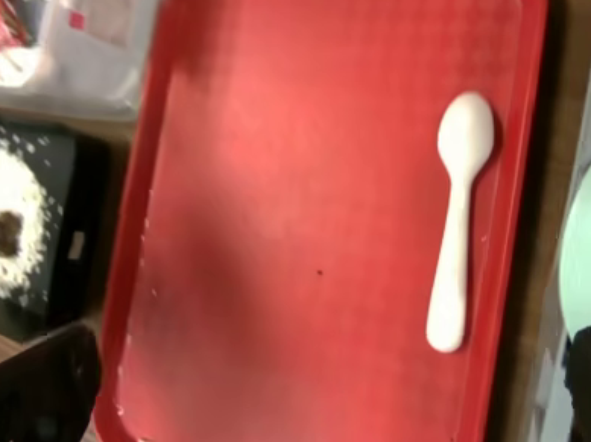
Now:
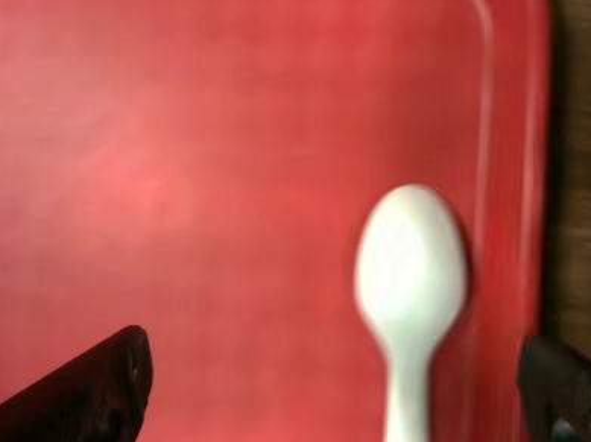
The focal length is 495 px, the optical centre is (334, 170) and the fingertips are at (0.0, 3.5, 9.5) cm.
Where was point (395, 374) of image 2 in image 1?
[453, 188]
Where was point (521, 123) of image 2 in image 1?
[529, 56]
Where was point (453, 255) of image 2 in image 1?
[488, 125]
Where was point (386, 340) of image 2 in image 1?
[449, 170]
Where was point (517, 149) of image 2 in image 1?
[526, 69]
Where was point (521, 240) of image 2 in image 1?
[522, 114]
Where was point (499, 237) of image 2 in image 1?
[515, 115]
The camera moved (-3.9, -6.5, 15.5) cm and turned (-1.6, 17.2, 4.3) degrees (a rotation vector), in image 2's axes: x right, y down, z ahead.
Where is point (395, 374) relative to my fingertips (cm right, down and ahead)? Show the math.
In image 1: (453, 188)
Lens distortion: small
Corrected for the turn = (453, 188) rotated by (1.6, -17.2, -4.3) degrees = (303, 171)
Disparity in y = 171 - 374 = -203 px
Pixels from centre = 171 - 170 = 1 px
Depth = (focal length * move down - pixels from centre * move ahead) / disparity = (495 * (-6.5) - 1 * 15.5) / (-203) = (-3217.5 - 15.5) / (-203) = -3233 / (-203) = 15.9 cm
Right of the camera = (x - centre x) * depth / focal length = (395 - 334) * 15.9 / 495 = 2.0 cm
Down from the camera = (y - centre y) * depth / focal length = (374 - 170) * 15.9 / 495 = 6.6 cm
Offset = (right, down, depth) - fingertips = (2.0, 6.6, 15.9) - (0.0, 3.5, 9.5) = (2.0, 3.1, 6.4) cm
Would the fingertips close on that exact spot? no
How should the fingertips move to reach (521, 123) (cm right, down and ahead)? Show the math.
In image 1: (529, 56)
Lens distortion: small
Corrected for the turn = (529, 56) rotated by (1.6, -17.2, -4.3) degrees = (363, 41)
Disparity in x = 363 - 521 = -158 px
Pixels from centre = 363 - 334 = 29 px
Depth = (focal length * move right - pixels from centre * move ahead) / disparity = (495 * (-3.9) - 29 * 15.5) / (-158) = (-1930.5 - 449.5) / (-158) = -2380 / (-158) = 15.1 cm
Right of the camera = (x - centre x) * depth / focal length = (521 - 334) * 15.1 / 495 = 5.7 cm
Down from the camera = (y - centre y) * depth / focal length = (123 - 170) * 15.1 / 495 = -1.4 cm
Offset = (right, down, depth) - fingertips = (5.7, -1.4, 15.1) - (0.0, 3.5, 9.5) = (5.7, -4.9, 5.6) cm
Would the fingertips close on that exact spot? no
